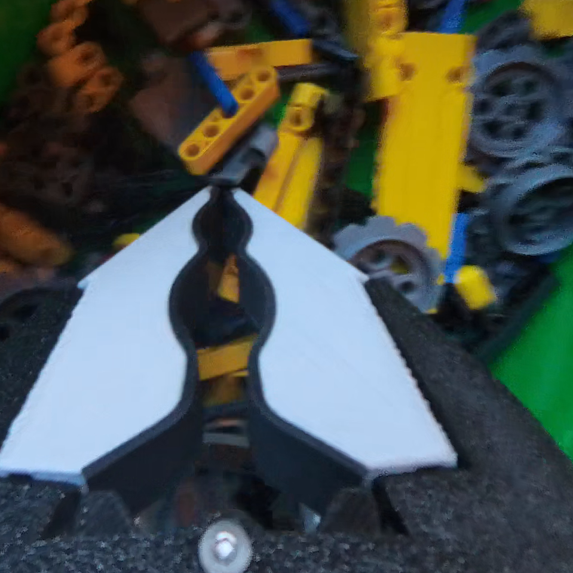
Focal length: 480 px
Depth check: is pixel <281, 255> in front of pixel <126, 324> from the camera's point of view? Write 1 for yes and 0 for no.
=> 0
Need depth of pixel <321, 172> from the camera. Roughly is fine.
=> 0.15 m
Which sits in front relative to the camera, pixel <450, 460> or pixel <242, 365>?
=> pixel <450, 460>
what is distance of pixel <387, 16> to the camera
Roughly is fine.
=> 0.13 m
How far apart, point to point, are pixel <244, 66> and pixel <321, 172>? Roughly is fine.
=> 0.04 m
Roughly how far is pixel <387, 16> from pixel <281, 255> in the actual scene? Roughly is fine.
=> 0.08 m
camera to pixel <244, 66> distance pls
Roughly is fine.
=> 0.14 m
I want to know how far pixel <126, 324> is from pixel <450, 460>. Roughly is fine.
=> 0.05 m
